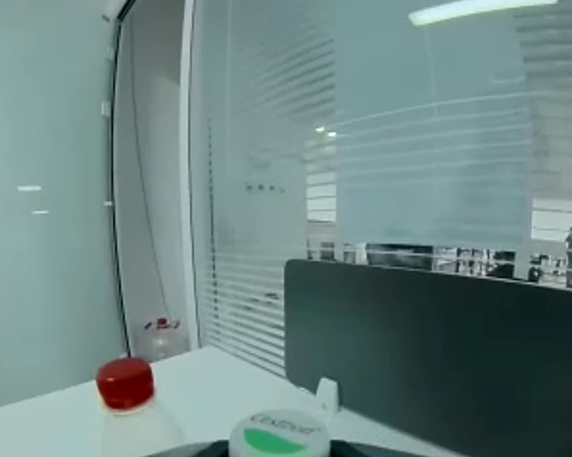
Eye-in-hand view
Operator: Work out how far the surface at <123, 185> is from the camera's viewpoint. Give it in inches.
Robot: 66.5 inches
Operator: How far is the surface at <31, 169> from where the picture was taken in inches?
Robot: 45.0 inches
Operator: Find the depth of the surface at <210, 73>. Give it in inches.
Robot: 30.6 inches
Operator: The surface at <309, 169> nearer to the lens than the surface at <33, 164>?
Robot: yes
